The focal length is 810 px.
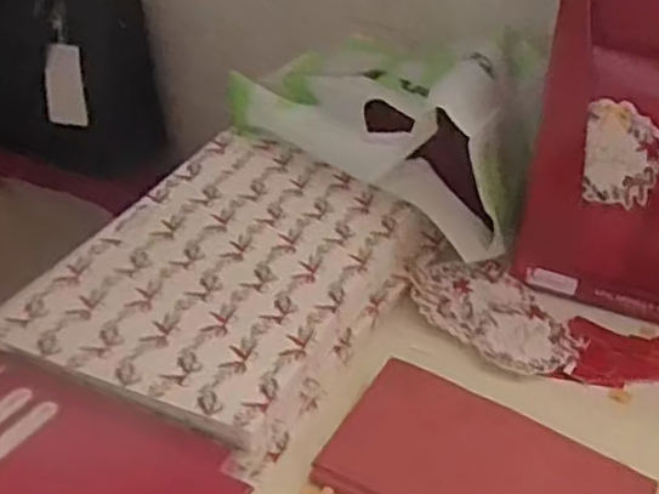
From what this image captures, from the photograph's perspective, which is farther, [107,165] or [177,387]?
[107,165]

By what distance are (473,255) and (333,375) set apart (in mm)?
128

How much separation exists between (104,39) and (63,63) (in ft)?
0.168

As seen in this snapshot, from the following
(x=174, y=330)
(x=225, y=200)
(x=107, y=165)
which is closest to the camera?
(x=174, y=330)

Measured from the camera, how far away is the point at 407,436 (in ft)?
1.518

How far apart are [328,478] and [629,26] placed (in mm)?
310

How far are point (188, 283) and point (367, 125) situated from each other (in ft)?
0.598

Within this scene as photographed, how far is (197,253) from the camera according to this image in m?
0.548

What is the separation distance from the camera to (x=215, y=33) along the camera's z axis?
95.1cm

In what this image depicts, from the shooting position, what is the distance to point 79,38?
3.054 ft

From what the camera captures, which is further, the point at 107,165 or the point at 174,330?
the point at 107,165

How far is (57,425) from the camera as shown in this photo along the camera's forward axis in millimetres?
457

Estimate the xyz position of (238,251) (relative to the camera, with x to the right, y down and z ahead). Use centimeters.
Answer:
(-5.9, 0.5, 54.8)

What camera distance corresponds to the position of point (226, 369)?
1.520ft

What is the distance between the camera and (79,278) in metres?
0.528

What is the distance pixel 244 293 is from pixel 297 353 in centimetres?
6.5

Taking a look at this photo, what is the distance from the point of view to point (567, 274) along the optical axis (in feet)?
1.848

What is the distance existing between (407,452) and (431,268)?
0.546 feet

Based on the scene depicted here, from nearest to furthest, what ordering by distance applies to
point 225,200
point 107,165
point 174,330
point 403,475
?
point 403,475 < point 174,330 < point 225,200 < point 107,165

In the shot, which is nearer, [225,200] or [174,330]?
[174,330]

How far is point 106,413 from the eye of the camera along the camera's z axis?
46.2 centimetres

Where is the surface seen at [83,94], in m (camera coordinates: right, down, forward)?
(-0.268, -0.165, 0.957)

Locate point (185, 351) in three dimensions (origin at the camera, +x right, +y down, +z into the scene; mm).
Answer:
(-82, 61, 475)
